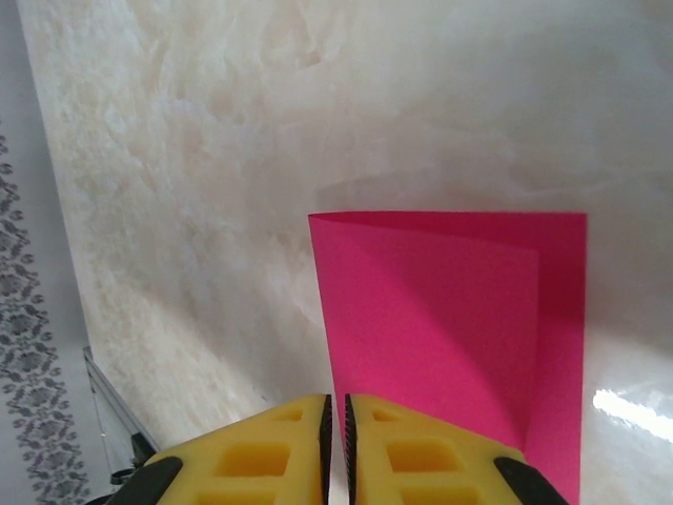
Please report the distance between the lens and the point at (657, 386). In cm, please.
9.6 centimeters
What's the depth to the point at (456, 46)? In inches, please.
4.4 inches
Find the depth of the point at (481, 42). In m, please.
0.107 meters
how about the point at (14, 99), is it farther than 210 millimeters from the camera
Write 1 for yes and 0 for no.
1
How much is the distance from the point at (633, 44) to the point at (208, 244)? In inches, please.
8.4 inches
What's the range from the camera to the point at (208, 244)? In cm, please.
24.5 centimeters
